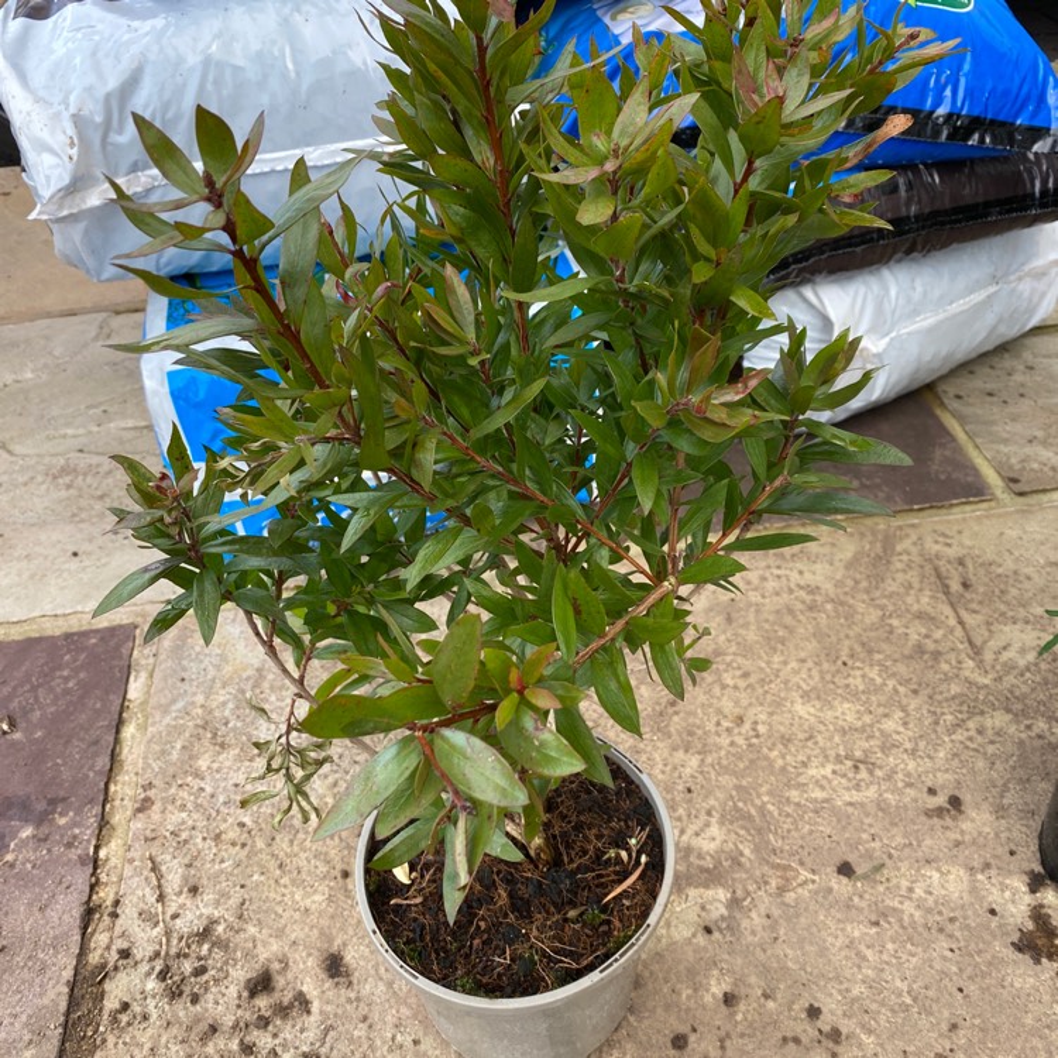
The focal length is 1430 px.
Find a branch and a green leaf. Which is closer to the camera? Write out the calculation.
Branch: pixel (535, 497), depth ~ 70.2 cm
Green leaf: pixel (373, 713), depth ~ 56.3 cm
Comparison: 56.3 < 70.2
Closer: green leaf
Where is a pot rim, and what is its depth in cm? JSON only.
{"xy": [566, 988], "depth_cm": 83.2}
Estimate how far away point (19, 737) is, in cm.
119.4
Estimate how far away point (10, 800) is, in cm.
114.1
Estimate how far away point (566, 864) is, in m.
0.903
